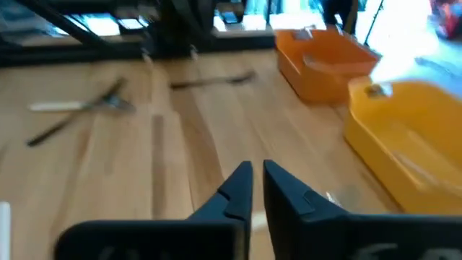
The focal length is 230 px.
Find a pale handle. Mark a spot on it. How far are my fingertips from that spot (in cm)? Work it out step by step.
Where the fingertips would meet: pixel (258, 169), depth ~ 10.9 cm
Pale handle: pixel (52, 107), depth ~ 38.3 cm
Forward = object depth - fingertip depth = 38.3 - 10.9 = 27.4 cm
Right of the fingertips ~ -31.4 cm
Down from the fingertips ~ -5.6 cm
Straight-line distance = sqrt(forward**2 + right**2 + down**2) = sqrt(27.4**2 + (-31.4)**2 + (-5.6)**2) = 42.0 cm
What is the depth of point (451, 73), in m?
2.354
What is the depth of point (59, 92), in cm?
42.3
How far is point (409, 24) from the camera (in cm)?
342.1
